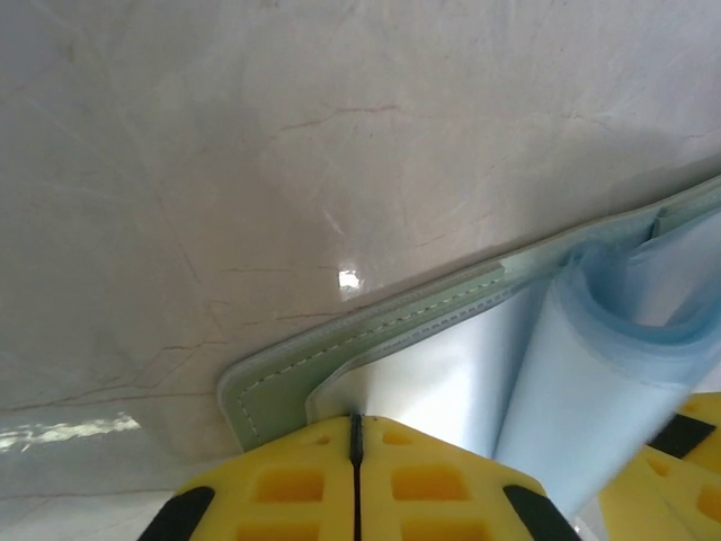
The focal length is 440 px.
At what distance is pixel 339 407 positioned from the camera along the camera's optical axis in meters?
0.09

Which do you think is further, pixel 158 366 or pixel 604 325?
pixel 604 325

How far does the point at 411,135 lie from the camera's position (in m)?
0.07

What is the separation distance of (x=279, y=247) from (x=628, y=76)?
7.1cm

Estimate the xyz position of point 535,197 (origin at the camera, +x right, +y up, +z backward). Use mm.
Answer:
(35, 14, -86)

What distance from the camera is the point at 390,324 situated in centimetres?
8.3

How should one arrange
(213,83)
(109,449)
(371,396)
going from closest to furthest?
(213,83) < (109,449) < (371,396)

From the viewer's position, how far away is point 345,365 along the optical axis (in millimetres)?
83

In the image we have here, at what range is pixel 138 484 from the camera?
7.7cm

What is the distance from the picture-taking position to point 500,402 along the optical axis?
0.391ft

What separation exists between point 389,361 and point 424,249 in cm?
2.4

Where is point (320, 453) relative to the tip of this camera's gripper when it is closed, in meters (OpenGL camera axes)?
(-0.006, 0.006, 0.021)

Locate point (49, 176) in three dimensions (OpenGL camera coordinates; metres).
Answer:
(-0.033, 0.010, -0.048)

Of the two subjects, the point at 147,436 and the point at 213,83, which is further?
the point at 147,436

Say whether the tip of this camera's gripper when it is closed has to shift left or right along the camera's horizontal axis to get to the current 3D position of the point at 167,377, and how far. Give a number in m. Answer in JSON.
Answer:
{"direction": "left", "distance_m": 0.030}

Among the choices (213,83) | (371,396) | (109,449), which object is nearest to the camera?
(213,83)

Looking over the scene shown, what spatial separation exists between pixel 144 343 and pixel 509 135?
67 millimetres

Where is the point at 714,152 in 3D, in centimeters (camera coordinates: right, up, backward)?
(8.9, 2.9, -10.8)

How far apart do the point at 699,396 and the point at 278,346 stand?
0.440 ft

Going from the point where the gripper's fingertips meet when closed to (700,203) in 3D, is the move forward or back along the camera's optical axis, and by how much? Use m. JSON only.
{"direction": "forward", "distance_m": 0.018}

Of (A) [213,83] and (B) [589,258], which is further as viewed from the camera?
(B) [589,258]

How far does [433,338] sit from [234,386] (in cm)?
4.0

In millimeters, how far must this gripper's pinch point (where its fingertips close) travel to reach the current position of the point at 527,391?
46

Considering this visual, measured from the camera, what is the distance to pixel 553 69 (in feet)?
0.23

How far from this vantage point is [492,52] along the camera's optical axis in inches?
2.55

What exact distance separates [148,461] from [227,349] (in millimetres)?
26

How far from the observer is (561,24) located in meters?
0.07
